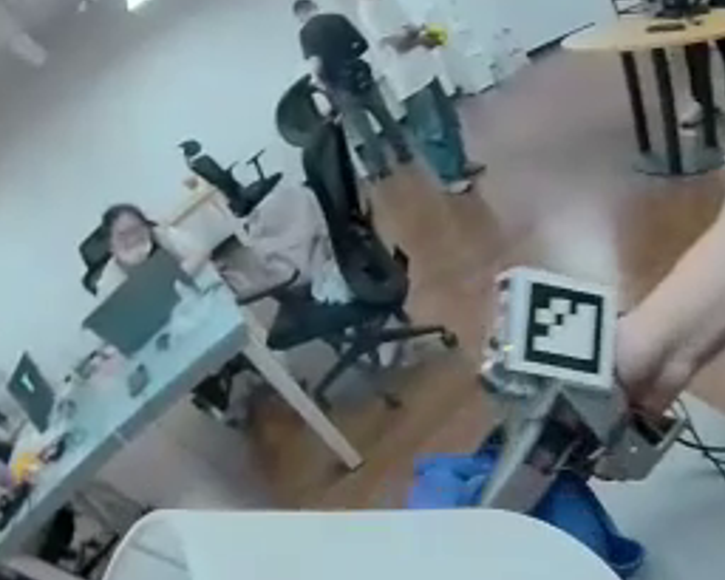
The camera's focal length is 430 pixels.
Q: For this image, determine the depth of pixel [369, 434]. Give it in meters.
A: 1.637m.
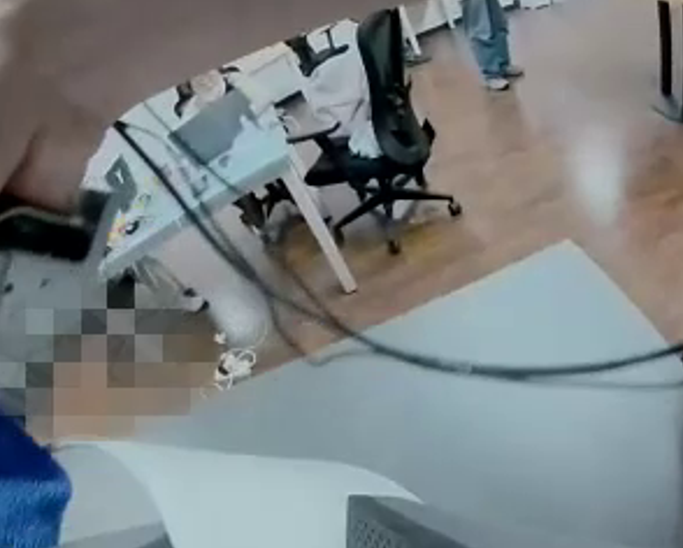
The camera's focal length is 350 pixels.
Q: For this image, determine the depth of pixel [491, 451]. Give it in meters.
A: 0.363m.
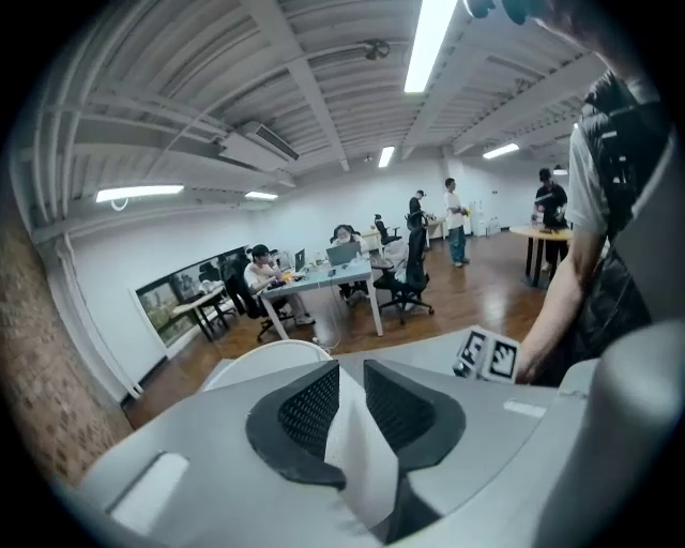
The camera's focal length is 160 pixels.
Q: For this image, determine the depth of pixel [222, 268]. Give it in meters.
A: 1.728m.
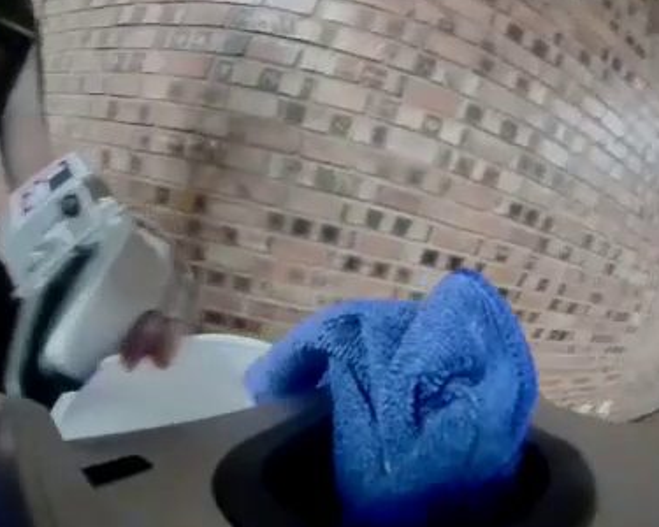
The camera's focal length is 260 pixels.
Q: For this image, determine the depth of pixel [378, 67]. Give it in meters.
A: 0.488m.
